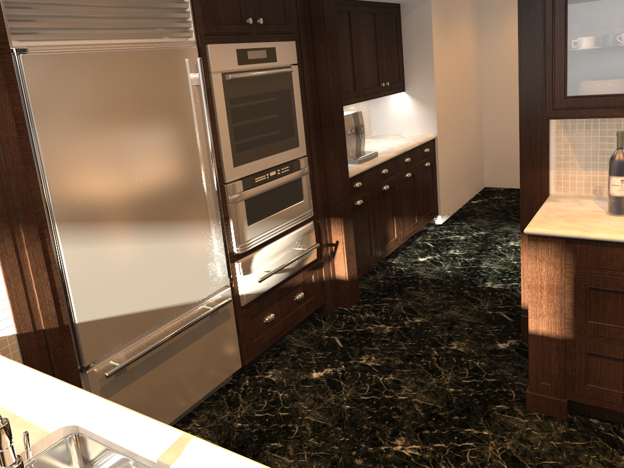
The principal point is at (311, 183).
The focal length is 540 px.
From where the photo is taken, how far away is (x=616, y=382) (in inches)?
91.8

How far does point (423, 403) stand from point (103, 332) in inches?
61.5

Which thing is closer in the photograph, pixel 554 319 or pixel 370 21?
pixel 554 319

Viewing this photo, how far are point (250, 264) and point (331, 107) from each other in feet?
3.83

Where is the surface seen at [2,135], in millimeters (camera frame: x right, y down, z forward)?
(-1063, -164, 1849)

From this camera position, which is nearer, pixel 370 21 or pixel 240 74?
pixel 240 74

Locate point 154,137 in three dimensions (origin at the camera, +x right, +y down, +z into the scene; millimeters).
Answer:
(-703, -204, 2401)

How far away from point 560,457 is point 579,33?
5.94 feet

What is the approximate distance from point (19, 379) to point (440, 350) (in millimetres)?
2296

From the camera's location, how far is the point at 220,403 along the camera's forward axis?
9.33 ft

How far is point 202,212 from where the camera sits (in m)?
2.67

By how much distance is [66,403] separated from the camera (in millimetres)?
1390

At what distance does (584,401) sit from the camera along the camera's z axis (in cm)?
242

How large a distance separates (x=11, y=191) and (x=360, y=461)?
179 centimetres

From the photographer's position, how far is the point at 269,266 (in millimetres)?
3105

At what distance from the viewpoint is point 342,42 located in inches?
168

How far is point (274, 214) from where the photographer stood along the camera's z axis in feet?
10.2

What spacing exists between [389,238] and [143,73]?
2708mm

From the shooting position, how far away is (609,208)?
7.91ft

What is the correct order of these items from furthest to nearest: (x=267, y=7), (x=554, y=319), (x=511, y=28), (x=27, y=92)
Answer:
(x=511, y=28), (x=267, y=7), (x=554, y=319), (x=27, y=92)

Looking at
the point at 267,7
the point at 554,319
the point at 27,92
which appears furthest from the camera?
the point at 267,7

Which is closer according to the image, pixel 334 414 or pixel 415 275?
pixel 334 414

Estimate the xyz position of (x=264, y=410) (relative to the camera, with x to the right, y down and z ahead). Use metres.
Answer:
(-0.24, 1.16, 2.75)
